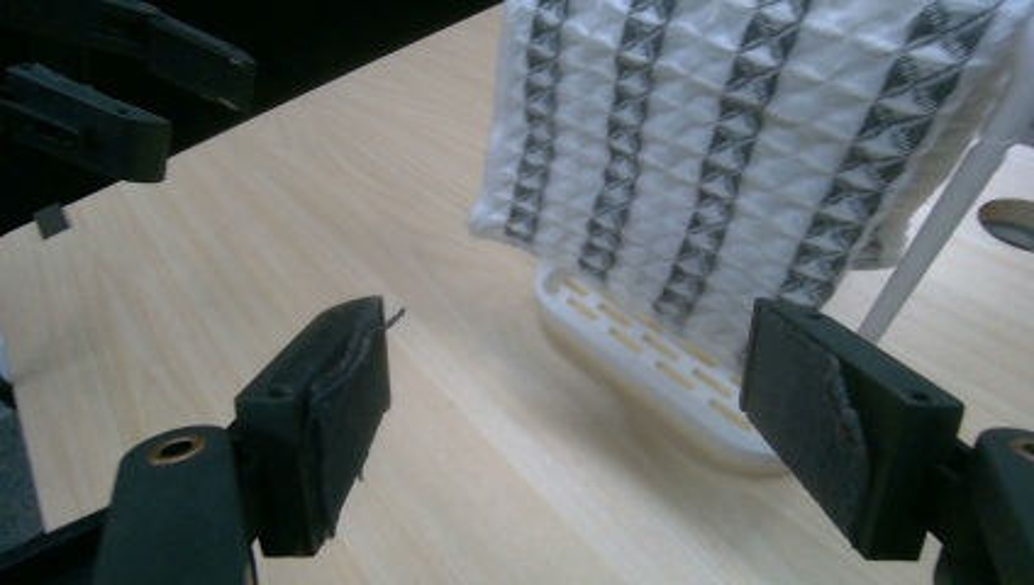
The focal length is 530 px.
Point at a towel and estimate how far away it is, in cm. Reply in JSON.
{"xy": [730, 135], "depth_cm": 15.3}
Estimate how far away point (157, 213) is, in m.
0.425
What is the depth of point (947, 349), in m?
0.269
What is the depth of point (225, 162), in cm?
46.5
